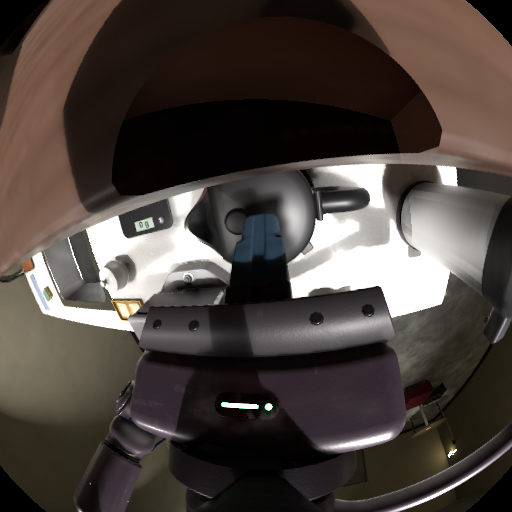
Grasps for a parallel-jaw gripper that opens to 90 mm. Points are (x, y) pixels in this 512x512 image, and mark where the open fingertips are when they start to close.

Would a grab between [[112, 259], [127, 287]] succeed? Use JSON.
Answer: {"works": false, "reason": "slips"}

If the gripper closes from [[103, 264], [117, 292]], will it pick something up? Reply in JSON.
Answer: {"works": true}

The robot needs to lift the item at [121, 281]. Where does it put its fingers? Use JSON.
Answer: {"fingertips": [[102, 265], [118, 292]]}

